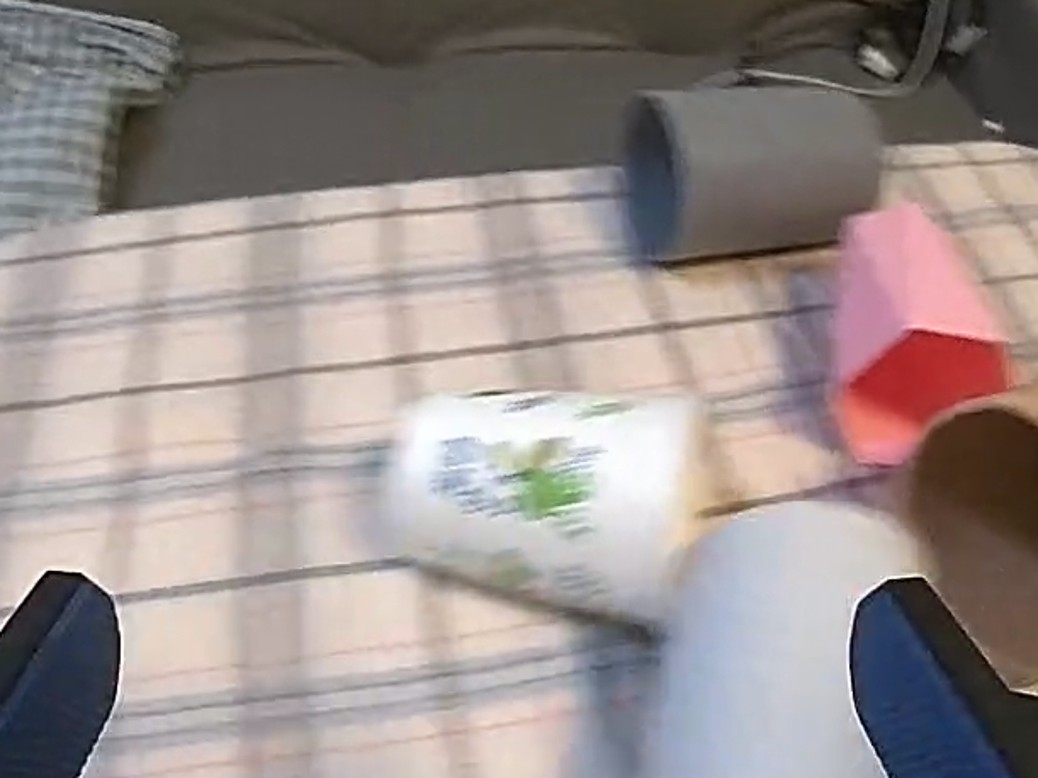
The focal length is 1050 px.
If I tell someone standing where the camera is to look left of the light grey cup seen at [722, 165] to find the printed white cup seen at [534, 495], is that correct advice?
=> Yes.
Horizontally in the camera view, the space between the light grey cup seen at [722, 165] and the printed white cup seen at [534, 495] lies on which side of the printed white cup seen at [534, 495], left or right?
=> Right.
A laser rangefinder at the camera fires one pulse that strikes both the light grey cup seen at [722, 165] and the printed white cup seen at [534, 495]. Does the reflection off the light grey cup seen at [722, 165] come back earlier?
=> No.
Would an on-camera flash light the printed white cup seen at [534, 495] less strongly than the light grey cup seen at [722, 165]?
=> No.
